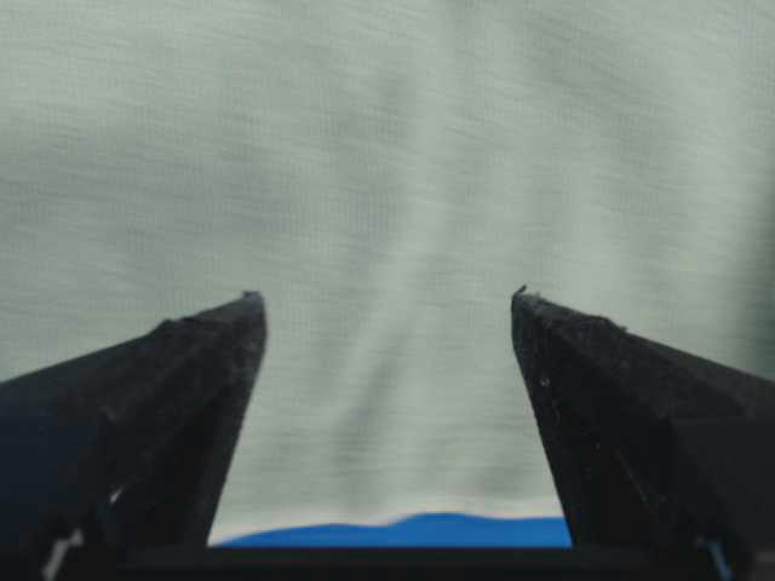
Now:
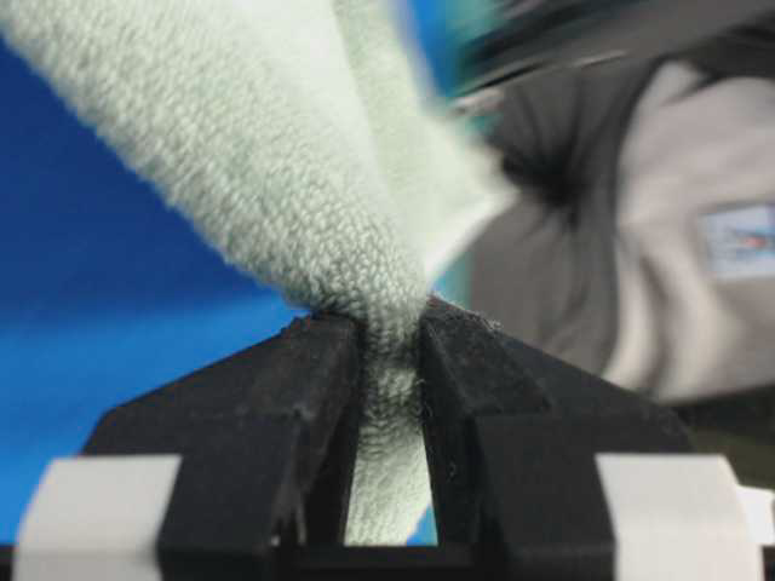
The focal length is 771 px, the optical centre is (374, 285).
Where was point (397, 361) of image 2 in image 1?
moved
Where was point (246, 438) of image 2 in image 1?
on the gripper
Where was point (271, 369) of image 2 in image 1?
on the gripper
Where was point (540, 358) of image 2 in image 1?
on the gripper
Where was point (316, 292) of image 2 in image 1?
moved
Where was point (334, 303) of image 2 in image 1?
moved
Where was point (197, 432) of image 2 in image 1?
on the gripper
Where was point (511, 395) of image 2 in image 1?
on the gripper
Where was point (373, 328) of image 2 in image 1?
moved
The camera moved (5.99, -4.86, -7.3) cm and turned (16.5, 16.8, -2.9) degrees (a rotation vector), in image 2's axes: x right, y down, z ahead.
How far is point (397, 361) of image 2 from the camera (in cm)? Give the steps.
In image 1: it moved, so can't triangulate
Depth by eye ≈ 13.6 cm
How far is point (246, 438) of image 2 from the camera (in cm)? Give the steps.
In image 1: it moves with the camera, so can't triangulate
Depth by eye ≈ 8.7 cm
